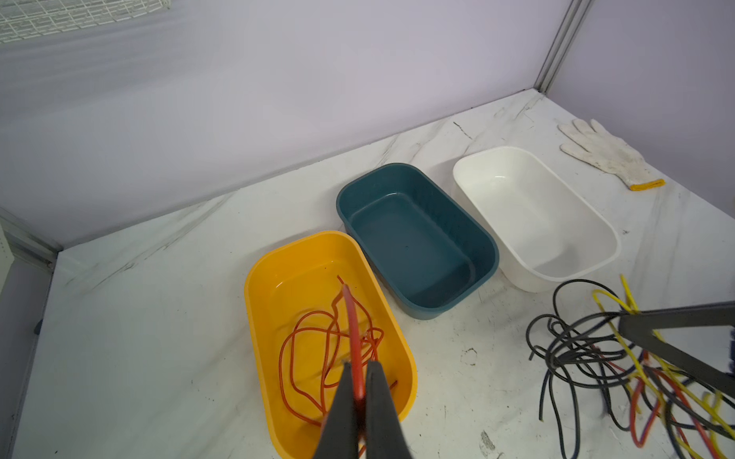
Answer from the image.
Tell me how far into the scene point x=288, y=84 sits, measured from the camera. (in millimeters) Approximately 476 millimeters.
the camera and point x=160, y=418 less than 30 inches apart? Yep.
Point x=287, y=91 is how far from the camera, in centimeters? Approximately 48.3 centimeters.
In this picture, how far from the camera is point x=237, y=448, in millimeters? Approximately 311 millimeters.
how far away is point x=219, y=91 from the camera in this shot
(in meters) Approximately 0.436 meters.
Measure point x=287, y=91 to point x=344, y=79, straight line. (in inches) Approximately 4.4 inches.
